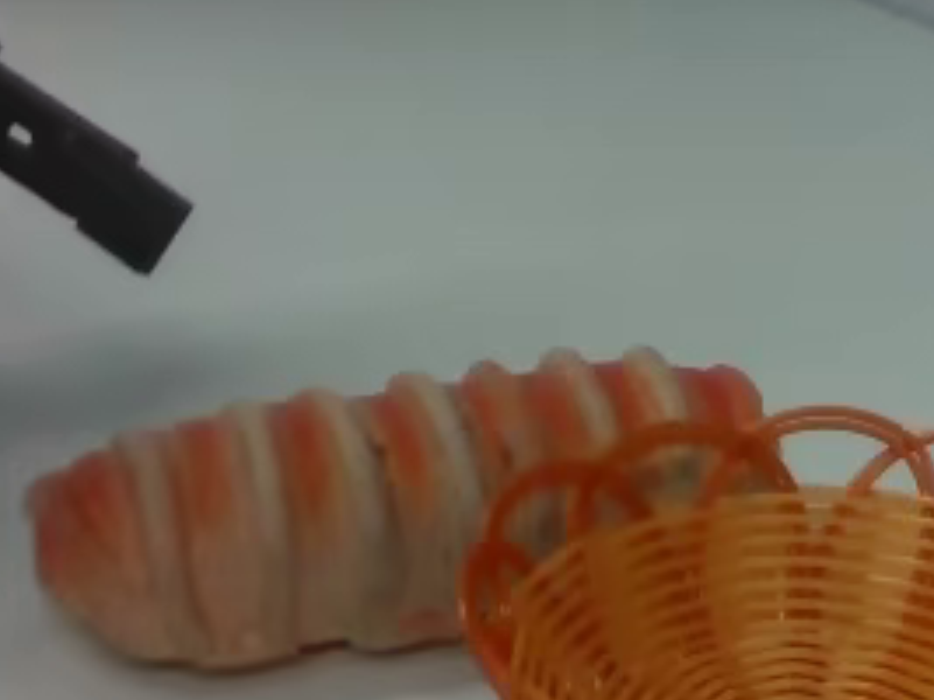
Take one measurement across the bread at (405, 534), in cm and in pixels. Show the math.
True size ~ 4.9 cm
Edges: (380, 389), (425, 644)
Apparent size = sqrt((425 - 380)**2 + (644 - 389)**2) = 259 px
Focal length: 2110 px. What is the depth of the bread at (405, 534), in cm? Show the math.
Depth = focal length * true size / apparent size = 2110 * 4.9 / 259 = 39.9 cm
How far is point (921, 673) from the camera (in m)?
0.353
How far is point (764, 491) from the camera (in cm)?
37.6
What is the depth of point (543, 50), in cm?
78.6
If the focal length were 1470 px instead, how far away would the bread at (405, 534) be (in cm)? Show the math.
Depth = focal length * true size / apparent size = 1470 * 4.9 / 259 = 27.8 cm
